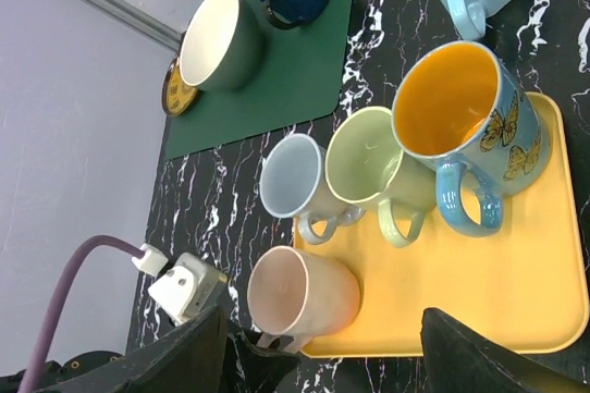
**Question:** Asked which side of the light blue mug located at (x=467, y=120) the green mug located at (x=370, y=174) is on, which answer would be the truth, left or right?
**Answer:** Left.

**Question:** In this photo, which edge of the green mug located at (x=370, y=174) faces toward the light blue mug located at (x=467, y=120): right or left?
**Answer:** Right.

